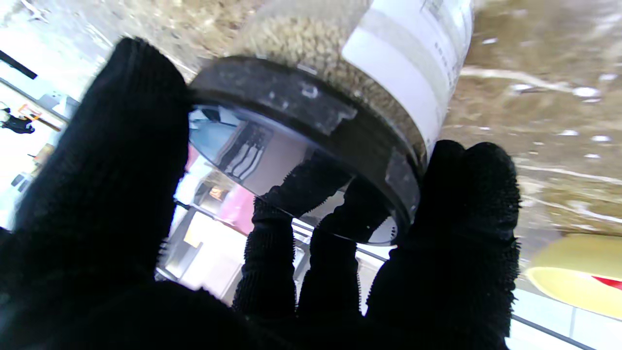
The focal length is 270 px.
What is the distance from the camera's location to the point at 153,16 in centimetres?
19.7

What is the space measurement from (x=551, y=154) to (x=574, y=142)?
1.4 centimetres

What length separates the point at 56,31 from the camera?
0.309 m

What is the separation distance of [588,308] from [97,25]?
505mm

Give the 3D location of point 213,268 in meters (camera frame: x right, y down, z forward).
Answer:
(-0.330, 0.289, 0.862)

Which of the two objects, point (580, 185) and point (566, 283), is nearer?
point (580, 185)

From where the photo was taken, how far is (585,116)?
11.9cm

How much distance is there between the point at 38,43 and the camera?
0.371 metres

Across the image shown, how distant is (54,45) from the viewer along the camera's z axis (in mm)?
353

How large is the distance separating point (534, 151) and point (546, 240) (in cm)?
13.2

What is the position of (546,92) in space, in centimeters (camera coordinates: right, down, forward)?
(10.4, -3.9, 11.8)

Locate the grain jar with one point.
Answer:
[369,73]

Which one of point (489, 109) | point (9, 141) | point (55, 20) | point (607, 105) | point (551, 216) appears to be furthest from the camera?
point (9, 141)

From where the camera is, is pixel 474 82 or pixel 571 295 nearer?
pixel 474 82

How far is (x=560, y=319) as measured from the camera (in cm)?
42.5

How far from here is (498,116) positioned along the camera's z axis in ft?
0.461

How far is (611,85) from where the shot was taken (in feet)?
0.337

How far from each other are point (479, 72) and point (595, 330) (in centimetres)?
53.6
